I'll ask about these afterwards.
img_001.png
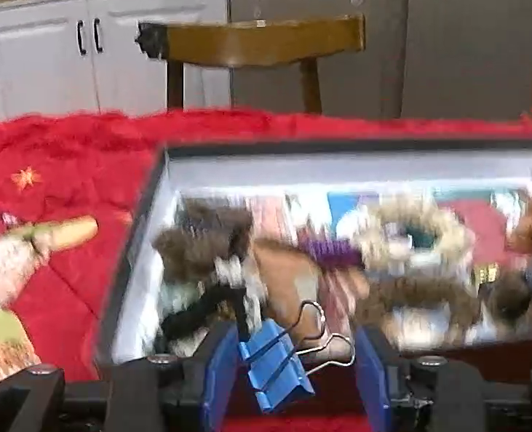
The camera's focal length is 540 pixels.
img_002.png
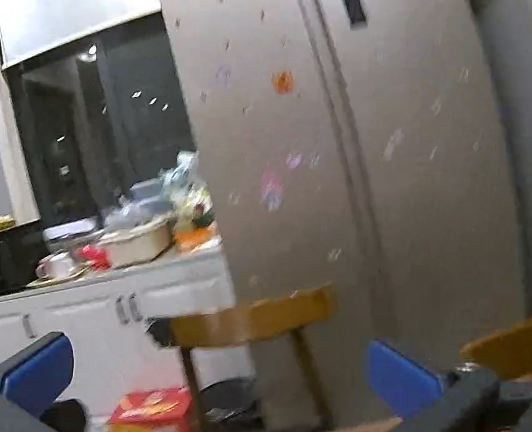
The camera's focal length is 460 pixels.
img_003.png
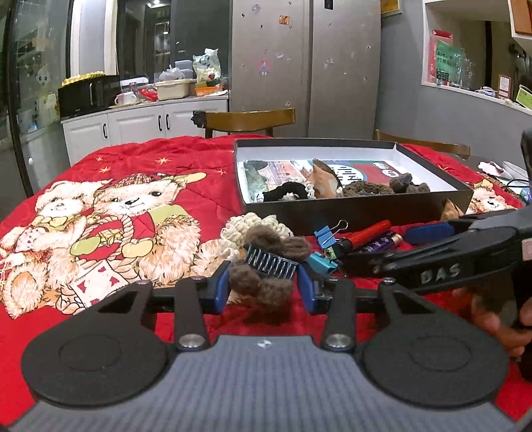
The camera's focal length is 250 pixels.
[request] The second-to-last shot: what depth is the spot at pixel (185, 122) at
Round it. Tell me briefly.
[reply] About 84 inches from the camera.
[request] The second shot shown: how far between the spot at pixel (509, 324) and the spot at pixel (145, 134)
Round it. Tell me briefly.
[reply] Approximately 69 inches.
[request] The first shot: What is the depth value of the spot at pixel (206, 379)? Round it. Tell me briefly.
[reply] The camera is 4 inches from the spot at pixel (206, 379).
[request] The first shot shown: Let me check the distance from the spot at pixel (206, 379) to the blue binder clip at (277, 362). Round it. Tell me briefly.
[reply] They're about 2 inches apart.
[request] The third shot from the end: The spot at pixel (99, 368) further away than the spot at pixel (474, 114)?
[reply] no
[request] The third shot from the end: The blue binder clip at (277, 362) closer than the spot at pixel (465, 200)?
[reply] yes
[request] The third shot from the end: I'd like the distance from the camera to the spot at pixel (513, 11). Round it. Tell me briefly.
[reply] About 52 inches.
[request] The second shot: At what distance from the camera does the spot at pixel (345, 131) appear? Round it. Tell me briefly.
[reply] About 52 inches from the camera.
